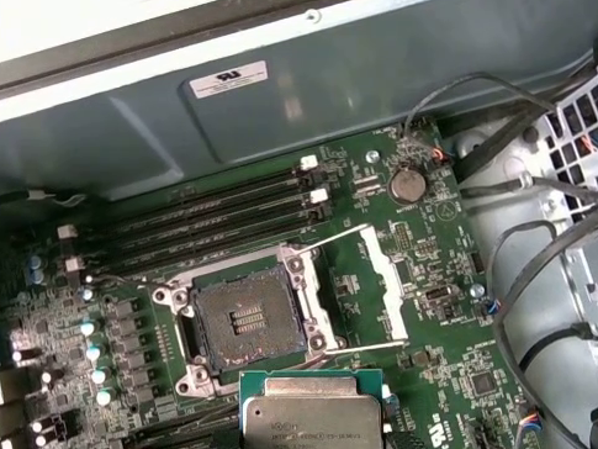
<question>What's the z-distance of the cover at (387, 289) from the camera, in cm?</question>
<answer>~29.1 centimetres</answer>
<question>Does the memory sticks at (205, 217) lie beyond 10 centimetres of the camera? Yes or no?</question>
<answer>yes</answer>
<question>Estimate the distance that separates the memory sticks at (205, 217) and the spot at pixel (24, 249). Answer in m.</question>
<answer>~0.114 metres</answer>
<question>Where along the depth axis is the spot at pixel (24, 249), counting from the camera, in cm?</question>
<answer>~29.1 centimetres</answer>
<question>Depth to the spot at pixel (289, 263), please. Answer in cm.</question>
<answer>~28.7 centimetres</answer>
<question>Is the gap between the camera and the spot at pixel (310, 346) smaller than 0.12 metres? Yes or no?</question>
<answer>no</answer>
